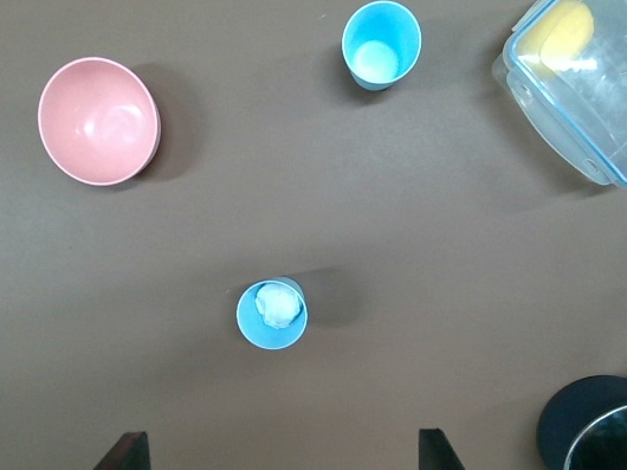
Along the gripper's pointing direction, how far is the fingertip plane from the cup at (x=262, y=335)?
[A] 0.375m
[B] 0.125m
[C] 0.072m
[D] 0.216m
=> A
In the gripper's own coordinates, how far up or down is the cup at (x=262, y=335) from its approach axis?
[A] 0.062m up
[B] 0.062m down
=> B
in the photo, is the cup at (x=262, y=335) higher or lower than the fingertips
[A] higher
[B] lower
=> A
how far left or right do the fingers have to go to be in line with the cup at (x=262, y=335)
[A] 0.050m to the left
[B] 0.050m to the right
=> A
